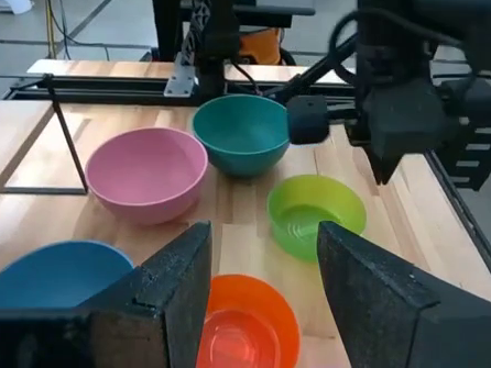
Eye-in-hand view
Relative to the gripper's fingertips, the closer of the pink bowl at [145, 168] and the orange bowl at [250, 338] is the orange bowl.
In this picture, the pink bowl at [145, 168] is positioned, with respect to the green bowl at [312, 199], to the left.
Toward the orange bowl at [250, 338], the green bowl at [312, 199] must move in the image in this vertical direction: down.
